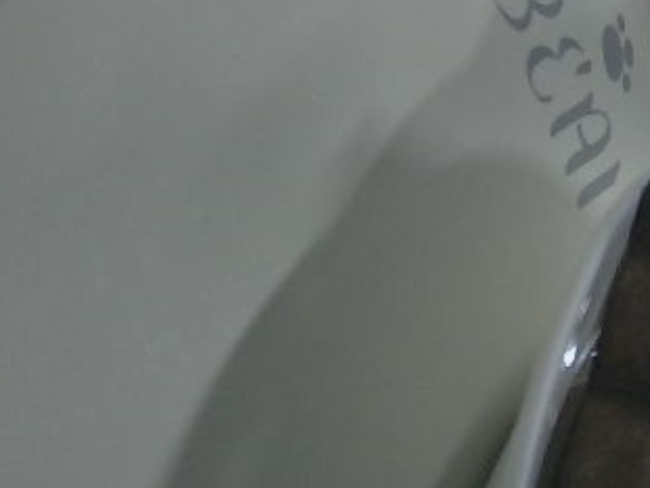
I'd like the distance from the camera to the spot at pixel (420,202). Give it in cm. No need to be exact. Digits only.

18

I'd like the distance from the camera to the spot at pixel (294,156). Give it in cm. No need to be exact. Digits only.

16

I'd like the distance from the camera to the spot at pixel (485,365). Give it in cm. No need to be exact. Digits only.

20

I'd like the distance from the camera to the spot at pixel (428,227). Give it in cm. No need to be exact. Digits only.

18

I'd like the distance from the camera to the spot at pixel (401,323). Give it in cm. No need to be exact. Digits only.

18

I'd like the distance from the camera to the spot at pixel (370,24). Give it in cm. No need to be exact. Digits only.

17

